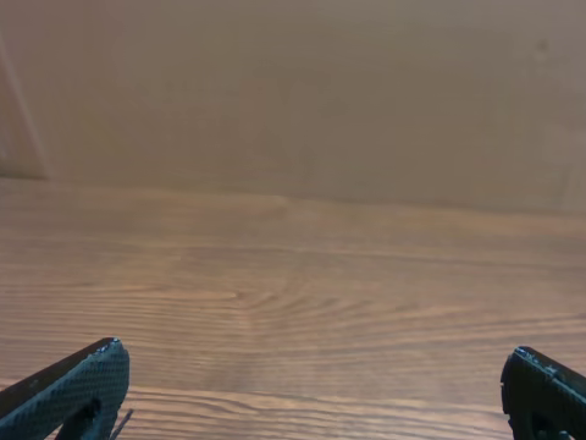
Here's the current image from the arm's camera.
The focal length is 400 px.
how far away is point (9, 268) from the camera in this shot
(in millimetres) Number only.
442

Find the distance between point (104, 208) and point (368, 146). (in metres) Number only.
0.391

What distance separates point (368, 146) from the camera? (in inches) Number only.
22.9

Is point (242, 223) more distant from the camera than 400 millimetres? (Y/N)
Y

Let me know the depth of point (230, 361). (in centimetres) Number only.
33.0

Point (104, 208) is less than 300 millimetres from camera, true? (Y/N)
N

